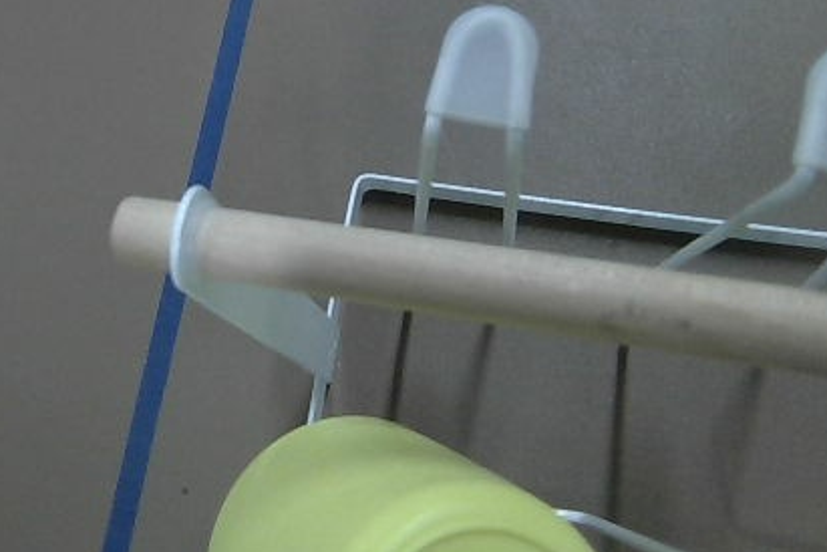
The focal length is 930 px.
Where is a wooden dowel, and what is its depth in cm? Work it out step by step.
Location: (763, 325)
Opposite edges: (556, 331), (567, 255)
Size in pixels = √((567 - 556)² + (331 - 255)²) = 77 px
Real size ≈ 1.3 cm
Distance = focal length · real size / size in pixels = 930 · 1.3 / 77 = 15.7 cm
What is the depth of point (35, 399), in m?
0.35
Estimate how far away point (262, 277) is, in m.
0.17
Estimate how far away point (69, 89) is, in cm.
39.4
